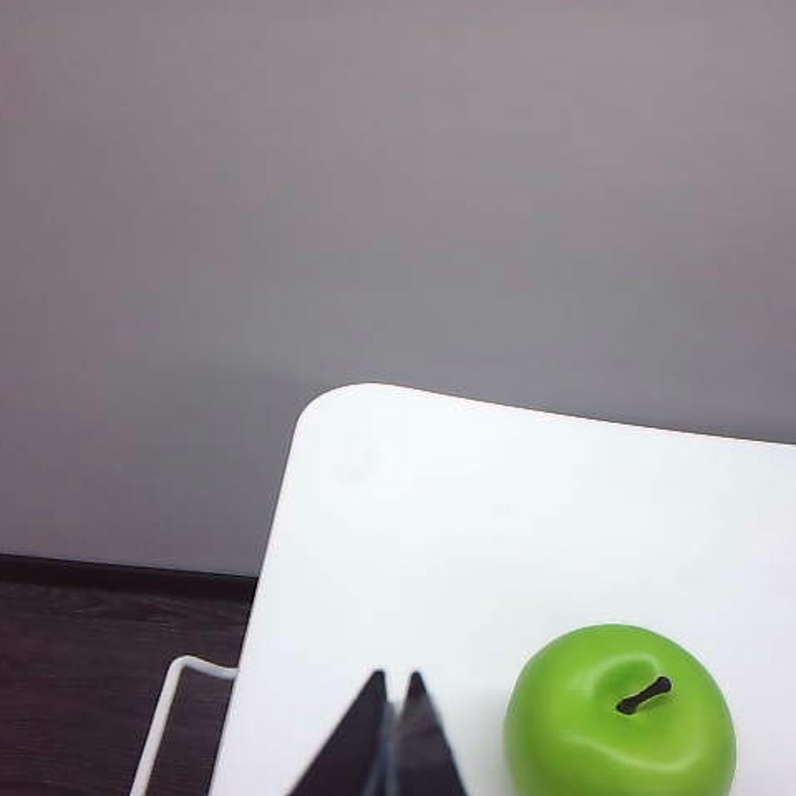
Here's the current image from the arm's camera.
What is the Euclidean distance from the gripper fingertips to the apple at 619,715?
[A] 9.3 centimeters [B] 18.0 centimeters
B
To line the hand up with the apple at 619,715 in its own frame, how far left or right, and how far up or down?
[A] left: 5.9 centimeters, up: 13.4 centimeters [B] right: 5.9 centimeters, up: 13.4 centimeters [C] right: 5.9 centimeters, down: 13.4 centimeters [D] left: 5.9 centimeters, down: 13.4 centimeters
C
